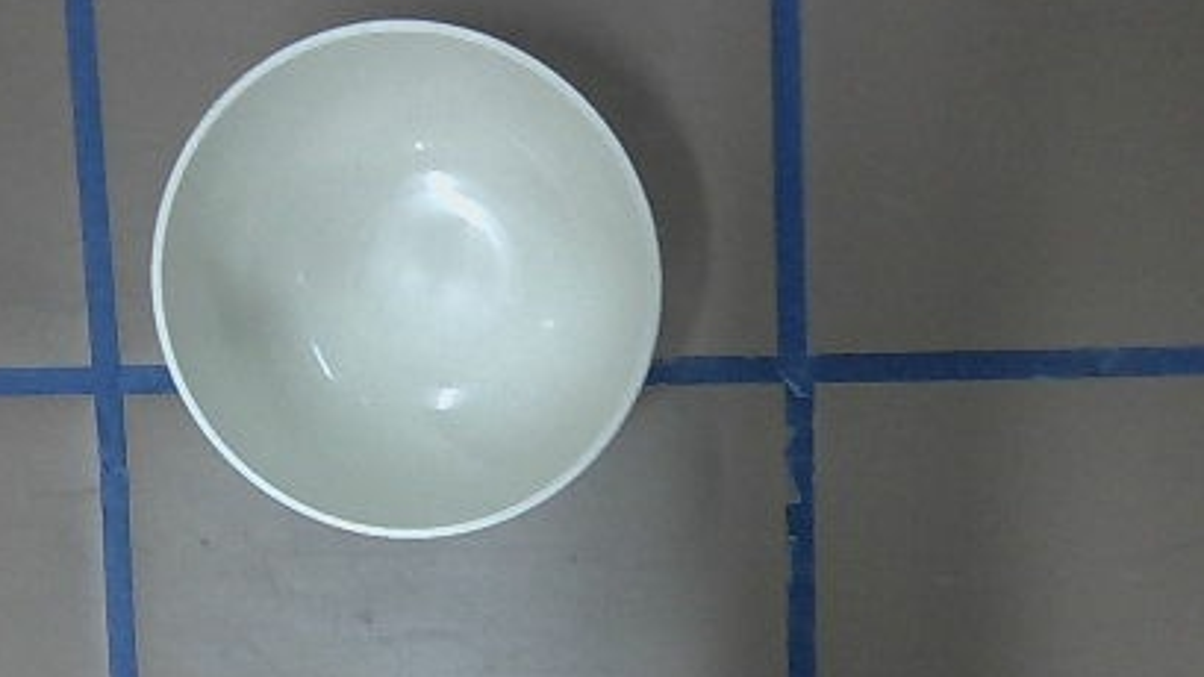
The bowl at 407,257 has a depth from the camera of 46.5 centimetres.
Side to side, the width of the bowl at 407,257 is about 15.0 centimetres.
